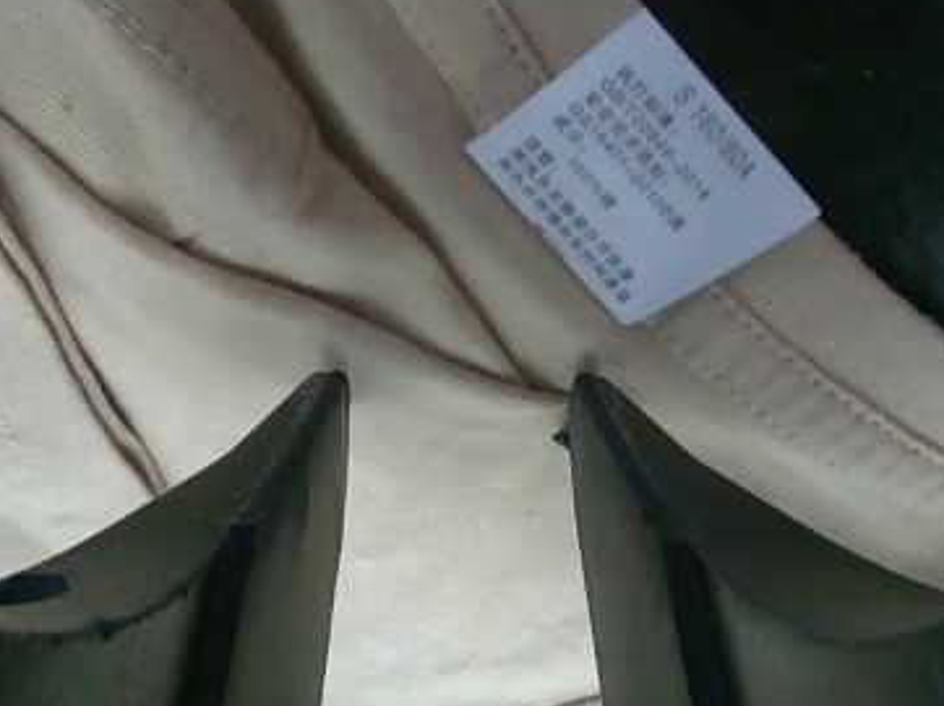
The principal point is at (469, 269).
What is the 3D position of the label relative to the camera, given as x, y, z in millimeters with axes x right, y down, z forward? 19, -12, 122
